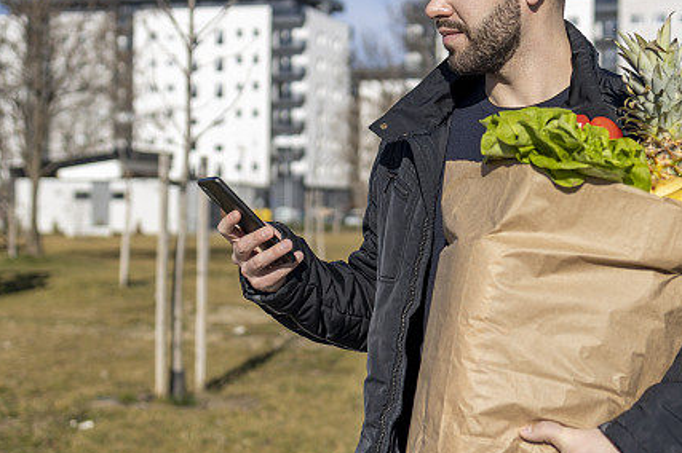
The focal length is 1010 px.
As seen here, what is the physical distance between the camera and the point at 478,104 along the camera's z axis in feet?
7.82

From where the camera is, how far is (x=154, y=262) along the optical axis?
29.9 m

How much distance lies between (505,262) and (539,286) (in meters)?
0.07

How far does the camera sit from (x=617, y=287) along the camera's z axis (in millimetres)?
1618

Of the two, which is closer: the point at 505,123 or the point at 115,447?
the point at 505,123

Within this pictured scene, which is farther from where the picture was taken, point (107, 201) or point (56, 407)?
point (107, 201)

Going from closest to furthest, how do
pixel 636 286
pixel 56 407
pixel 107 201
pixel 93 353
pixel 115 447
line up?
pixel 636 286, pixel 115 447, pixel 56 407, pixel 93 353, pixel 107 201

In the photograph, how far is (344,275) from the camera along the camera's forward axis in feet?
8.37

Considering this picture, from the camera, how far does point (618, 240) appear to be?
160 cm

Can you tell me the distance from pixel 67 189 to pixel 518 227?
207 feet

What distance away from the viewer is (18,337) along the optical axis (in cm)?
1444

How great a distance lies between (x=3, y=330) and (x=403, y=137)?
13750 millimetres

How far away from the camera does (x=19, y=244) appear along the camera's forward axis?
4193 centimetres

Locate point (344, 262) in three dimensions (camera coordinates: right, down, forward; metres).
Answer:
(0.01, 0.09, 2.68)

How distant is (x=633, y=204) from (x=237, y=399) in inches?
353

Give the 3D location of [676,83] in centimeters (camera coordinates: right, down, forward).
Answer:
(63, -27, 185)

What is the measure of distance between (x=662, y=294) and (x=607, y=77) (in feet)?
2.49

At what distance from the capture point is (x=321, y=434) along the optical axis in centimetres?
887

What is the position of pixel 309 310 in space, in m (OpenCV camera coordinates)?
(-0.08, 0.20, 2.45)

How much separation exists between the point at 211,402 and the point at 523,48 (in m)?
8.32

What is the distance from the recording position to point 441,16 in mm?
2124

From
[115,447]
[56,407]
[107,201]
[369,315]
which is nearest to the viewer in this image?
[369,315]

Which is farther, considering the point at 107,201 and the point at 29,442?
the point at 107,201
